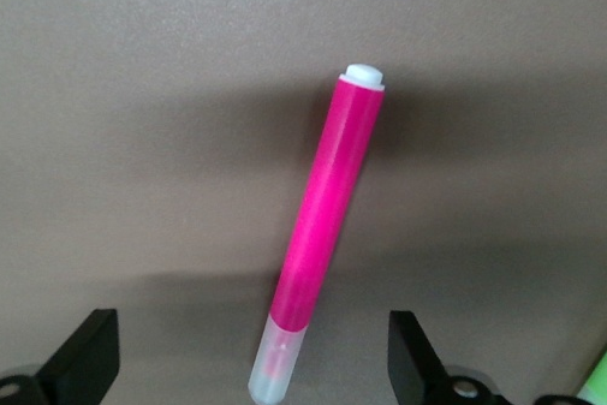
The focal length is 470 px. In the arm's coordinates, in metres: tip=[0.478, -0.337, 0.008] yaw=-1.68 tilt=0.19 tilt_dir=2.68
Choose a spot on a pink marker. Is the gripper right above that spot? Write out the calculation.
Pink marker: at (358, 91)
Going straight down, the gripper lands at: (260, 293)
Offset right in the picture ≈ 0.034 m
Offset up in the picture ≈ 0.081 m
Picture right, in the arm's axes = (cos(yaw), sin(yaw)) = (cos(-1.68), sin(-1.68)) = (-0.109, -0.994)
Picture up, in the arm's axes = (-sin(yaw), cos(yaw)) = (0.994, -0.109)
Move = offset right × picture right + offset up × picture up = 0.034 × (-0.109, -0.994) + 0.081 × (0.994, -0.109) = (0.077, -0.043) m
Target = tip + move = (0.478, -0.337) + (0.077, -0.043) = (0.555, -0.380) m
Length of the move = √(0.077² + (-0.043)²) = 0.088 m
Lined up (within 0.02 m)? 0.088 ≥ 0.02, so no
